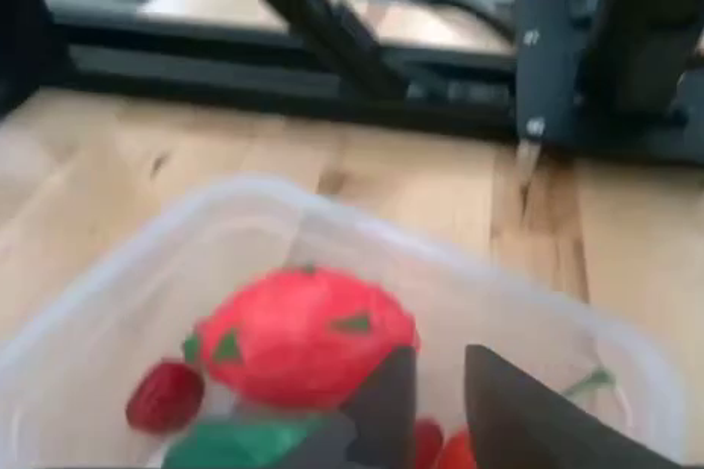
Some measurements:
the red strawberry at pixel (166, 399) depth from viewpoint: 160 mm
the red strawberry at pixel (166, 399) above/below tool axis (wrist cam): 38 mm down
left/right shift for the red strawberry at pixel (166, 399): 87 mm left
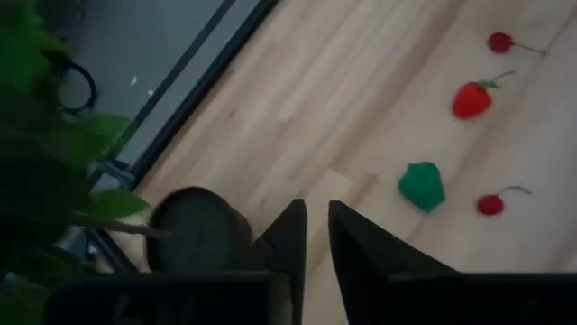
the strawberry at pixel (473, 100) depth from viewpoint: 353 mm
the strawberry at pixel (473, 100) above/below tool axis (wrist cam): 9 mm up
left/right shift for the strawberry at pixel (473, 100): 212 mm right
